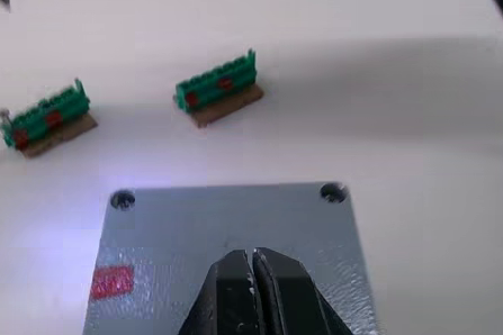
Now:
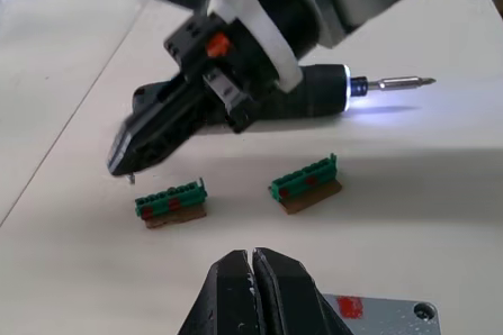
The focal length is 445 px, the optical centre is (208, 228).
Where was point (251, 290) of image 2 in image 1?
on the gripper
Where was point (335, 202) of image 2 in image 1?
[257, 112]
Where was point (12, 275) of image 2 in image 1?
out of view
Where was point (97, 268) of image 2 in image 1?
out of view
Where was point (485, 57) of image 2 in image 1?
out of view
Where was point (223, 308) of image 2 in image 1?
on the gripper
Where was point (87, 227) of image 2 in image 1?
out of view
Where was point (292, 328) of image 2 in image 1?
on the gripper
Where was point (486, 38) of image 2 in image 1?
out of view
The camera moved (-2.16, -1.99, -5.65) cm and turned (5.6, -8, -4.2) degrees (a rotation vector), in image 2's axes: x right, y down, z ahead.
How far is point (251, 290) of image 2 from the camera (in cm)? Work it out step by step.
In image 1: it moves with the camera, so can't triangulate
Depth ≈ 7.7 cm
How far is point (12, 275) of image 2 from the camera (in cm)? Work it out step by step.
In image 1: out of view, so can't triangulate
Depth ≈ 29.1 cm
